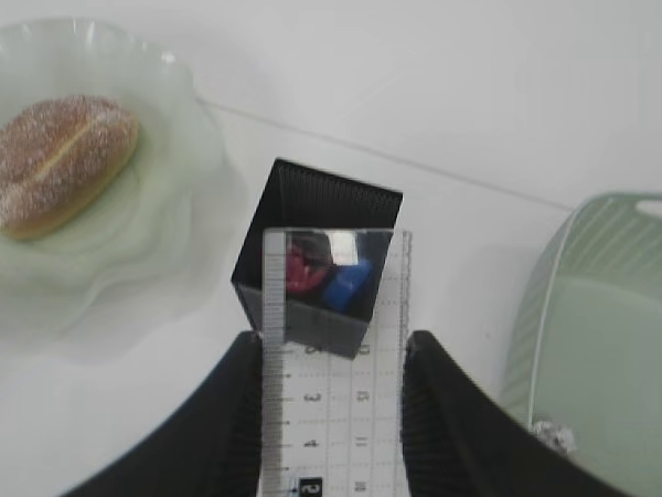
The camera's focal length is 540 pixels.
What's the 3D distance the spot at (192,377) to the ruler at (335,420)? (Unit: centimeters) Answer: ~26.0 centimeters
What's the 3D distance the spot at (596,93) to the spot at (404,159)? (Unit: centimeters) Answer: ~17.0 centimeters
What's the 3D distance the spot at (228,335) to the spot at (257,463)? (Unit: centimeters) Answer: ~27.0 centimeters
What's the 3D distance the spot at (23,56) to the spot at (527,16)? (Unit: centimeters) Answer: ~40.0 centimeters
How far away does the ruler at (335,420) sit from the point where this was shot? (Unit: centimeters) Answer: ~11.6 centimeters
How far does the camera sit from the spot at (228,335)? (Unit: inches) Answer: ~14.4 inches
